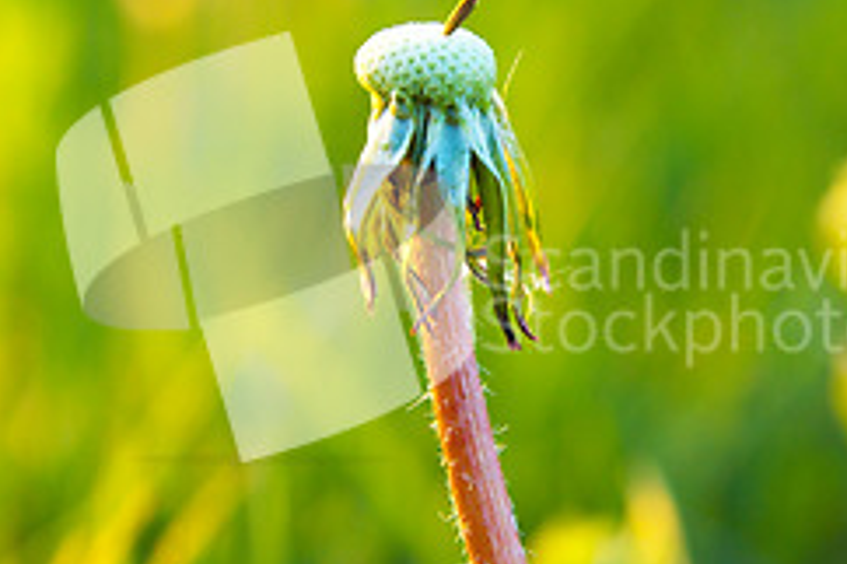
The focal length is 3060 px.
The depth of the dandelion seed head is 154 mm.
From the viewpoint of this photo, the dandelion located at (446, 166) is 157 mm away.
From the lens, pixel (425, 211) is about 158 mm away.
